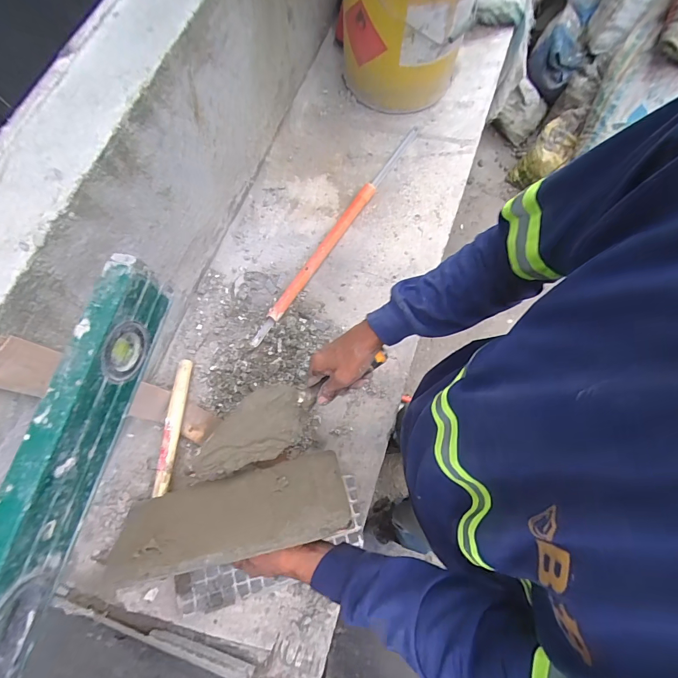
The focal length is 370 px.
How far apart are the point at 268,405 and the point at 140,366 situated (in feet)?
1.03

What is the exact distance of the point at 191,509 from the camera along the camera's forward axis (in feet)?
1.76

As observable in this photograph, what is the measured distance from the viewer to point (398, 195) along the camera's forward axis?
851 millimetres

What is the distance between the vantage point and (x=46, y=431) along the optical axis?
22.8 centimetres

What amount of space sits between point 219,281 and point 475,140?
2.295 ft

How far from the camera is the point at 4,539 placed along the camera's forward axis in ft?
0.70

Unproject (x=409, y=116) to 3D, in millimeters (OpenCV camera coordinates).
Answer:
(172, -539, 906)

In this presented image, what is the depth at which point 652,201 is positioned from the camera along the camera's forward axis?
21.2cm

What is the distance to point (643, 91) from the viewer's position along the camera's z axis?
145.5 centimetres

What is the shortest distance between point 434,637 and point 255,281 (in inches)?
25.71

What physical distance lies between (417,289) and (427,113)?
675mm

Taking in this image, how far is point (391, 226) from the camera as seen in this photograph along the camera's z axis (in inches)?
32.73

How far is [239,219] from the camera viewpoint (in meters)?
0.82

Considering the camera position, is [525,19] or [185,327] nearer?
[185,327]

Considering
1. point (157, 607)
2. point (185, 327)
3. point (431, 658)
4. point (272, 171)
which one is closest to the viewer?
point (431, 658)

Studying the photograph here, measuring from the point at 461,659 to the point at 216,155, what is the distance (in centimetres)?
77.9

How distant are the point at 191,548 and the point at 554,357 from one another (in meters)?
0.47

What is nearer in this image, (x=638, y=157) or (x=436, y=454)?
(x=638, y=157)

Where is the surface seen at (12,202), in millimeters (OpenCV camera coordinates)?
(-376, -157, 430)

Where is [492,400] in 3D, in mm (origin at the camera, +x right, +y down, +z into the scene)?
(126, 51, 307)

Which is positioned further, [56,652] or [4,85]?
[4,85]

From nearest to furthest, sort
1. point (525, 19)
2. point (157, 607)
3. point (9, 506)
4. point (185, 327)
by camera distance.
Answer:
point (9, 506) < point (157, 607) < point (185, 327) < point (525, 19)

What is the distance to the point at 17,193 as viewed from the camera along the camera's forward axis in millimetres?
435
